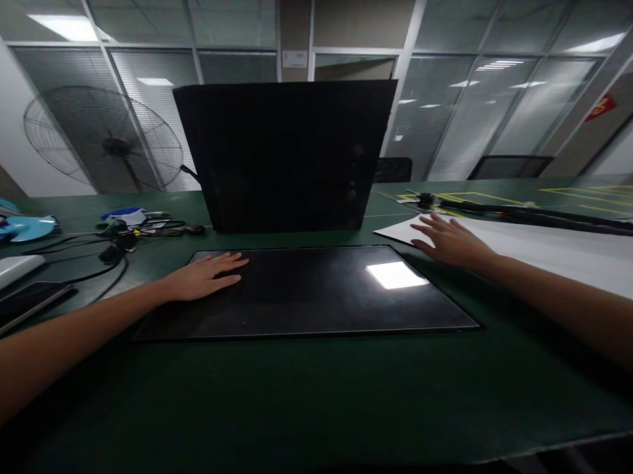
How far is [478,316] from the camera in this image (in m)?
0.329

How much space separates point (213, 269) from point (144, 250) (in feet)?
0.918

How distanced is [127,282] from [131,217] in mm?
362

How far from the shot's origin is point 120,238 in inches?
18.75

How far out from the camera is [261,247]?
487 millimetres

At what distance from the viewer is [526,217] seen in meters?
0.749

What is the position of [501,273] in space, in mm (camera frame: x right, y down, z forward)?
(278, 76, 372)

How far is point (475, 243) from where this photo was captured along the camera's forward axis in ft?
1.401

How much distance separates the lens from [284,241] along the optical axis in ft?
1.707

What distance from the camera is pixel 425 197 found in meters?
0.893

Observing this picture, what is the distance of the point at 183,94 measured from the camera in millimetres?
341

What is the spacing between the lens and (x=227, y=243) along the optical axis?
1.619 feet

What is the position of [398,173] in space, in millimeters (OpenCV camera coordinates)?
(752, -810, 2131)

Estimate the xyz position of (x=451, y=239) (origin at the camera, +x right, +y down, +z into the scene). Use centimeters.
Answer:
(25.0, 0.6, 44.4)
